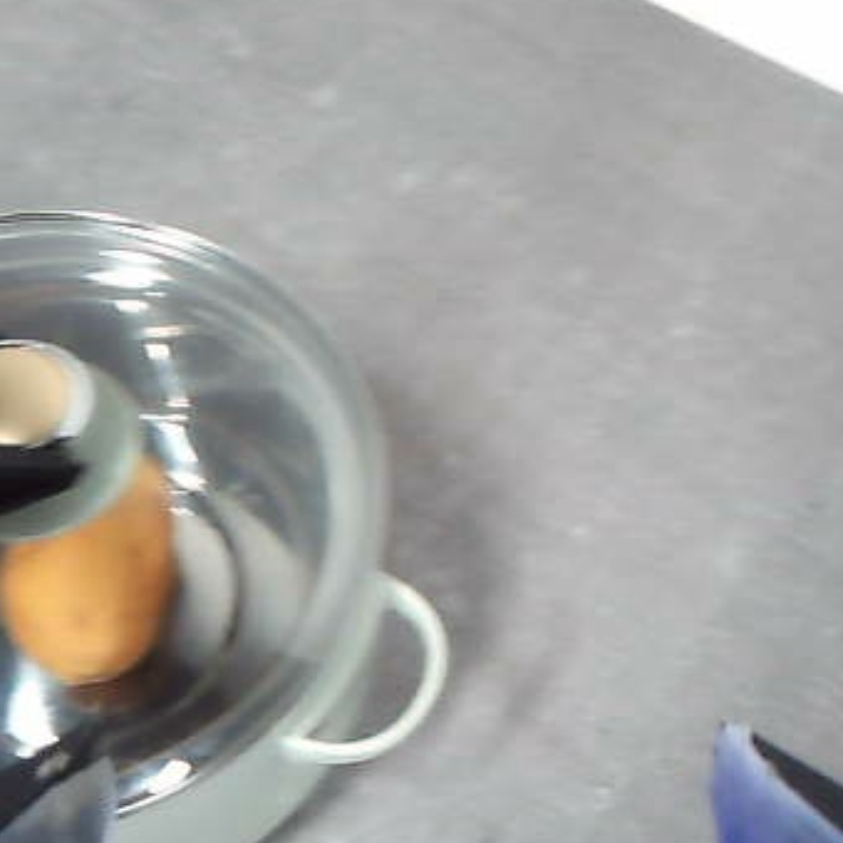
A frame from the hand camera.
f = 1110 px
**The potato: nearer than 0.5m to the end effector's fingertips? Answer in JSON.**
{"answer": true}

